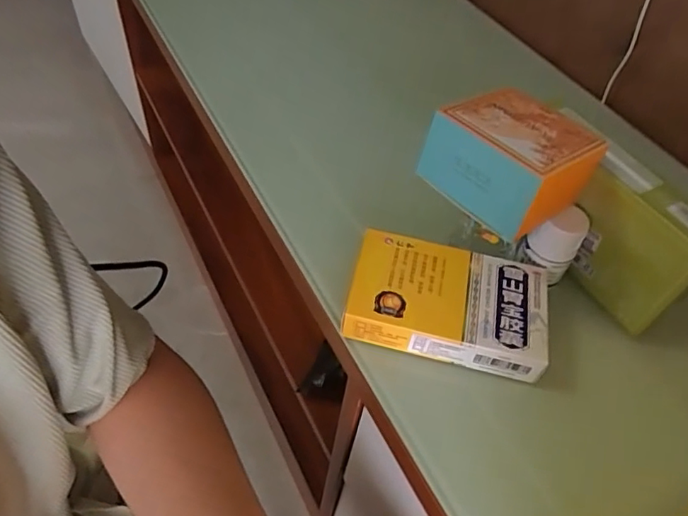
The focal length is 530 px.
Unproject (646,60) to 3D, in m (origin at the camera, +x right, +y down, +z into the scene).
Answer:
(0.300, -0.196, 0.532)

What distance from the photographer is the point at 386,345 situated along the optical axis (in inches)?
14.52

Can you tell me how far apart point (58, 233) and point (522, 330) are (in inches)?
11.12

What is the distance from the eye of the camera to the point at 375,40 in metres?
1.173

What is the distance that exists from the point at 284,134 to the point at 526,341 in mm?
1426

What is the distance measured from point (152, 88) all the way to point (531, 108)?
2.393 ft

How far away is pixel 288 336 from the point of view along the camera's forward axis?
2.212 ft

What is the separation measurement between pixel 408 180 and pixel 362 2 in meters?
0.572

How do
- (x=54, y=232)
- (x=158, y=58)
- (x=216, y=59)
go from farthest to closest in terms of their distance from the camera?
1. (x=216, y=59)
2. (x=158, y=58)
3. (x=54, y=232)

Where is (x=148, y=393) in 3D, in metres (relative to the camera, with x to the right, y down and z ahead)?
(-0.123, 0.085, 0.335)

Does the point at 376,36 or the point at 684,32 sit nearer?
the point at 684,32

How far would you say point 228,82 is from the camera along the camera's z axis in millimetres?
1638

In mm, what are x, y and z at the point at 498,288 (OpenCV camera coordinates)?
(110, 22, 380)

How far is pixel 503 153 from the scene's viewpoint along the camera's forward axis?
324mm

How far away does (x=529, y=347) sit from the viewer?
34.6 cm

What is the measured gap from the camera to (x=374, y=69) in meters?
1.272

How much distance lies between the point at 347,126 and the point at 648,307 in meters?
1.254

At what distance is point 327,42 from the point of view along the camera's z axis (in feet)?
4.384

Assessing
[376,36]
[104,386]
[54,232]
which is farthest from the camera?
[376,36]

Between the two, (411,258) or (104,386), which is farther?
(411,258)

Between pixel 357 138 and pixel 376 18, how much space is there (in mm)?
475

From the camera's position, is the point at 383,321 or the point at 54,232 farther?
the point at 383,321

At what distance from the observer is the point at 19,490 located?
0.273 metres
